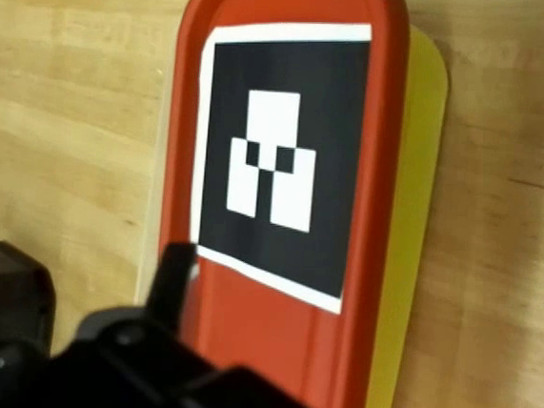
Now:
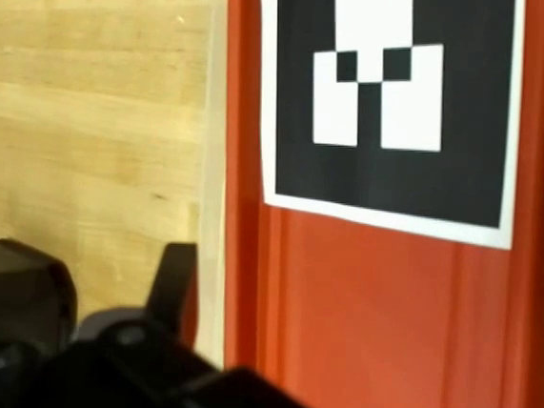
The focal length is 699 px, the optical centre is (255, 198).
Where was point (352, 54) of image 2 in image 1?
[256, 145]
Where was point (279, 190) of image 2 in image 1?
[200, 241]
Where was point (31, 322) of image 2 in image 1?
[16, 319]
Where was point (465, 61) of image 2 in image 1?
[328, 167]
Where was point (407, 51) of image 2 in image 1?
[292, 151]
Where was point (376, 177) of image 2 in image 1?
[266, 244]
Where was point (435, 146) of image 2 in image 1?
[305, 228]
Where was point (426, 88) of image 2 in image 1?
[302, 182]
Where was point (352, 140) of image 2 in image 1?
[251, 212]
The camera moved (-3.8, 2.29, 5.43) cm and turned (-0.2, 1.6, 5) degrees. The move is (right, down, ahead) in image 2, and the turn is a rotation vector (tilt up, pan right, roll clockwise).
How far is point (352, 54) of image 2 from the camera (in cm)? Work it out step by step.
In image 1: (256, 145)
Lens distortion: small
Corrected for the turn = (256, 145) rotated by (0.2, -1.6, -5) degrees = (232, 143)
Disparity in x = 232 − 352 = -120 px
Pixels from centre = 232 − 255 = -23 px
Depth = (focal length × move right − pixels from centre × move ahead) / disparity = (699 × (-3.8) − (-23) × 5.43) / (-120) = (-2656.2 − (-124.89)) / (-120) = -2531.31 / (-120) = 21.1 cm
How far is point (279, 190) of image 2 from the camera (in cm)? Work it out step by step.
In image 1: (200, 241)
Lens distortion: small
Corrected for the turn = (200, 241) rotated by (0.2, -1.6, -5) degrees = (184, 244)
Disparity in x = 184 − 279 = -95 px
Pixels from centre = 184 − 255 = -71 px
Depth = (focal length × move right − pixels from centre × move ahead) / disparity = (699 × (-3.8) − (-71) × 5.43) / (-95) = (-2656.2 − (-385.53)) / (-95) = -2270.67 / (-95) = 23.9 cm
